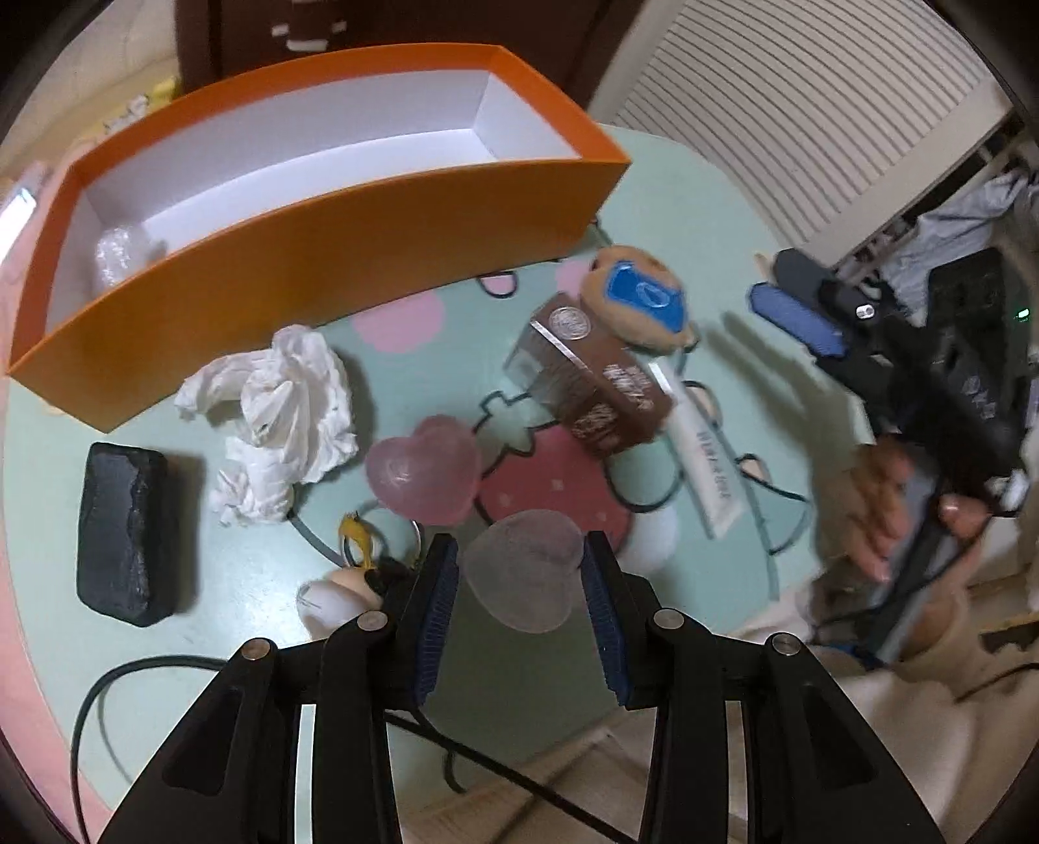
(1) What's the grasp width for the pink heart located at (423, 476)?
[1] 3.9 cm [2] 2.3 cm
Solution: 1
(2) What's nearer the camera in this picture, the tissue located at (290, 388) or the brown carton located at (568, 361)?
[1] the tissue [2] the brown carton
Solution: 1
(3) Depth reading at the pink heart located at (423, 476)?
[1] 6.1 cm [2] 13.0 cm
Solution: 2
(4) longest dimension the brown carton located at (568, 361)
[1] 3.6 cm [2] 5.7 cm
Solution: 2
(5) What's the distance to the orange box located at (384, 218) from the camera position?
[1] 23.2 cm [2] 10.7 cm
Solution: 2
